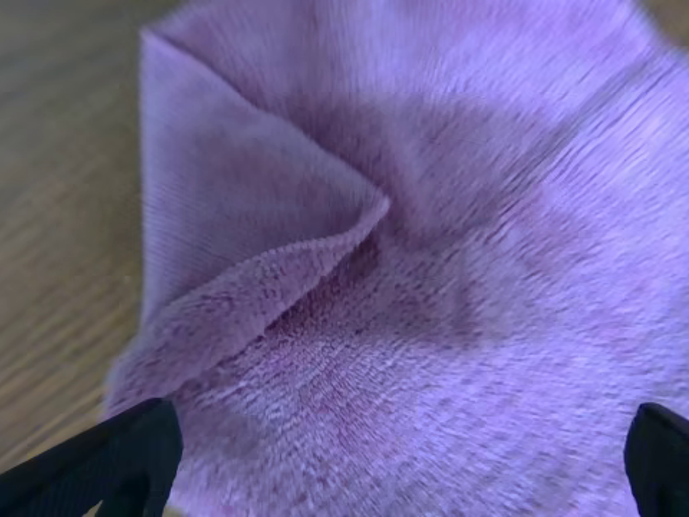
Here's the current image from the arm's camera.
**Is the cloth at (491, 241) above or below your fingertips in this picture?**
The cloth at (491, 241) appears above the fingertips in the picture.

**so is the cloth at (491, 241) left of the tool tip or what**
no

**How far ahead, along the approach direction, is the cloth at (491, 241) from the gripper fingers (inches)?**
4 inches ahead.

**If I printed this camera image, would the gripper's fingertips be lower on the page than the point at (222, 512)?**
No.

